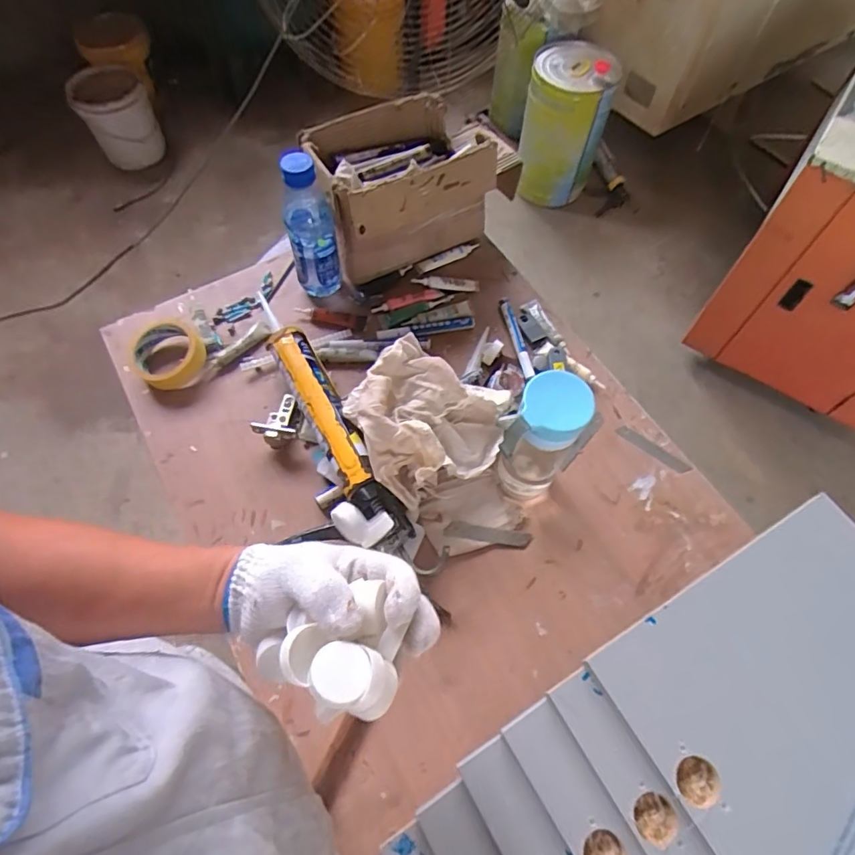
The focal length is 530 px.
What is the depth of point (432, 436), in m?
0.578
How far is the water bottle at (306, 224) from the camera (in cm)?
71.9
